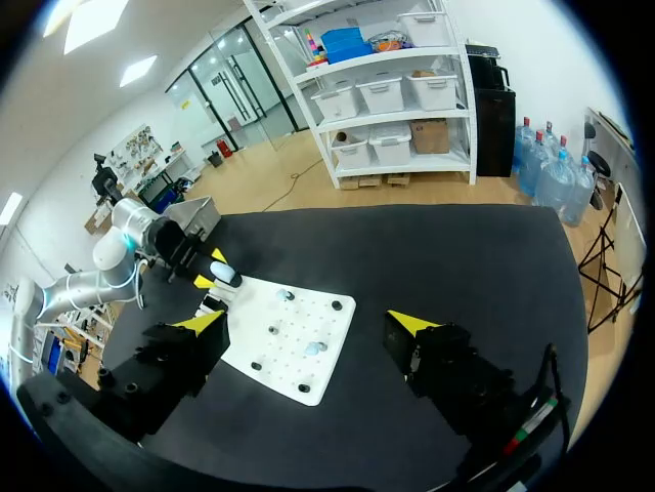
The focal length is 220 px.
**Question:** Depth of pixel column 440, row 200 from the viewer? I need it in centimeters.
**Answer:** 130.2 centimeters

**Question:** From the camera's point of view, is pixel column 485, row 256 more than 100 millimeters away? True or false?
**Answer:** true

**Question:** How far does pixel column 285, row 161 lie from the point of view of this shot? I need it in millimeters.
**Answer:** 2712 millimeters

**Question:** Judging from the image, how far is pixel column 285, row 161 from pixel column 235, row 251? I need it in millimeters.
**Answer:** 2479 millimeters

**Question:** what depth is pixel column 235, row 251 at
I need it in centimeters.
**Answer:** 47.6 centimeters

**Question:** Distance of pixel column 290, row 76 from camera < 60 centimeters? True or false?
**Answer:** false

